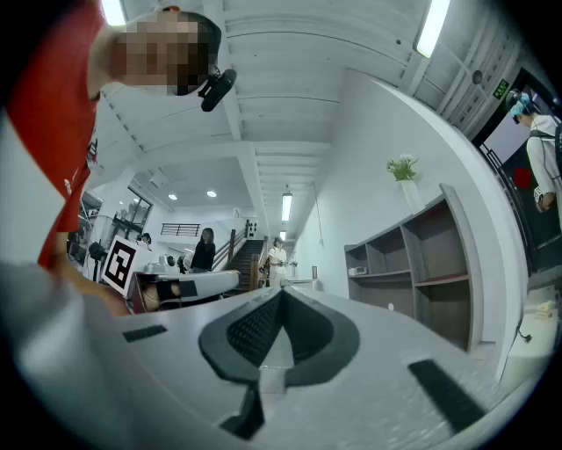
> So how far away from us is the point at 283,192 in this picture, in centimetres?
300.6 centimetres
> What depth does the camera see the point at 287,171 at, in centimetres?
245.1 centimetres
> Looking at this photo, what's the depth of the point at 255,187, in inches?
101.5 inches
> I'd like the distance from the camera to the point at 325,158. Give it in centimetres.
192.1 centimetres
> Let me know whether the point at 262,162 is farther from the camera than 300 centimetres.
no
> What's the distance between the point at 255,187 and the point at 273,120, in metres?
1.326 metres
